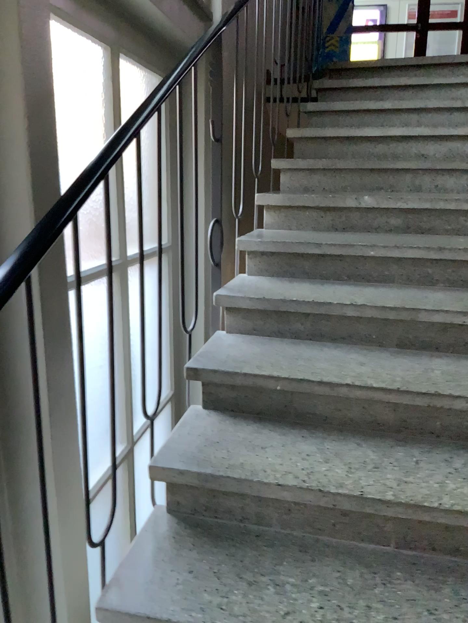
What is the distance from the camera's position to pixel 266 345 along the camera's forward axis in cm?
184

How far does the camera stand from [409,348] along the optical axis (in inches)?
70.8

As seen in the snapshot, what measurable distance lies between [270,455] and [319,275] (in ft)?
2.98

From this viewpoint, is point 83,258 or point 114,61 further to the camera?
point 114,61

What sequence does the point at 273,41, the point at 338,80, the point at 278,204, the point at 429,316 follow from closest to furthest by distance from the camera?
the point at 429,316, the point at 278,204, the point at 273,41, the point at 338,80

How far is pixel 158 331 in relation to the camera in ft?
9.02

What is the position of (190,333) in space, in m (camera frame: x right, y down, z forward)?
(-0.25, 0.17, 3.02)

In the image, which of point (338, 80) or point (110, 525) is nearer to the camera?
point (110, 525)

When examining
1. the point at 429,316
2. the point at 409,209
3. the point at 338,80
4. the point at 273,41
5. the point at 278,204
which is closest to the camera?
the point at 429,316

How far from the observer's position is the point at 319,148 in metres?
2.83

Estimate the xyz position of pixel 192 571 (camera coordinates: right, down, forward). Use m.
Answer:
(-0.10, 0.64, 1.23)

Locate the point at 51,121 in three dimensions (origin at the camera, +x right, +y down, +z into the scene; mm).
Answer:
(-442, -445, 1261)

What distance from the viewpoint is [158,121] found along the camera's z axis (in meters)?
2.57

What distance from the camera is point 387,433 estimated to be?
155 centimetres

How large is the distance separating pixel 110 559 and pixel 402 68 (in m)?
3.29

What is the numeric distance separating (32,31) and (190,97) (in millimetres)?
1614

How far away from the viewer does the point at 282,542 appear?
1.33m

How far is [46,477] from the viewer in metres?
1.26

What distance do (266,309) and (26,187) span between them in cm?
94

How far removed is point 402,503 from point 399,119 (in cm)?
231

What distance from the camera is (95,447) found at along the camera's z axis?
155 cm

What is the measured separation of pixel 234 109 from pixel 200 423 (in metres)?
1.34

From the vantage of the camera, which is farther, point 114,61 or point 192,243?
point 192,243
